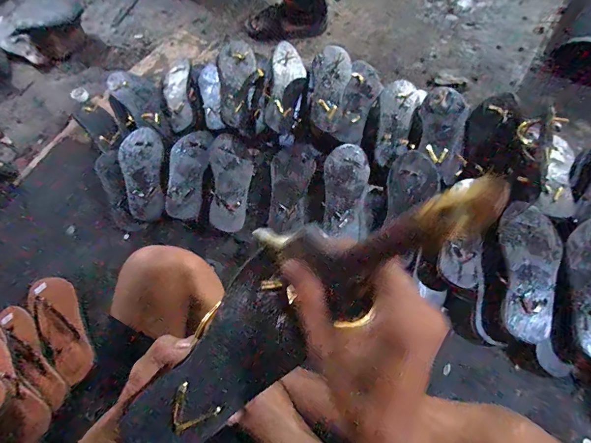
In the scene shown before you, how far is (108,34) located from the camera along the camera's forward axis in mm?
1125

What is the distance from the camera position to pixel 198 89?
0.846m

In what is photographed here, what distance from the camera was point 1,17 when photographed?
1.192 metres

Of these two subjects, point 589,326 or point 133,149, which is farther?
point 133,149

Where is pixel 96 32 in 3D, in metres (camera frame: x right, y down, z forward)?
(-0.668, -0.635, 1.126)

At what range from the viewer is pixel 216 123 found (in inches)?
31.05

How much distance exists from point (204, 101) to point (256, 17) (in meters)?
0.427

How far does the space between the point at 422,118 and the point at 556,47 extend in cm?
55.9

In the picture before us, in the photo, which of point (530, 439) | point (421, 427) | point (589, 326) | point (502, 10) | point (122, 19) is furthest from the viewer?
point (122, 19)

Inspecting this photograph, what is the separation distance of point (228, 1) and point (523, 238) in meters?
1.080

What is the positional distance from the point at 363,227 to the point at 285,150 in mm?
240

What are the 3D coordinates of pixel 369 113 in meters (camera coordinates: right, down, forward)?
(0.167, -0.245, 0.762)

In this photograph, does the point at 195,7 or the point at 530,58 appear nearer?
the point at 530,58

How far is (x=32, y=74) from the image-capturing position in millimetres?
1092

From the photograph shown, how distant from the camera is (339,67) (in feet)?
2.553

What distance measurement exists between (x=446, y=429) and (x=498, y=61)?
96.3 cm

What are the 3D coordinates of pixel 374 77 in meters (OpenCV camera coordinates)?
(0.191, -0.347, 0.810)

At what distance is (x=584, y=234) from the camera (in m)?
0.579

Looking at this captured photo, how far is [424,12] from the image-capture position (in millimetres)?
1079

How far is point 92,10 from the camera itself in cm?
114.8

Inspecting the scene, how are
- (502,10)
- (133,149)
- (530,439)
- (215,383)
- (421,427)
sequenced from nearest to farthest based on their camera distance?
(215,383)
(530,439)
(421,427)
(133,149)
(502,10)

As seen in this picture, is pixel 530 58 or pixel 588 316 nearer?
pixel 588 316

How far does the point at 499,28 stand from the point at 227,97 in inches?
34.01
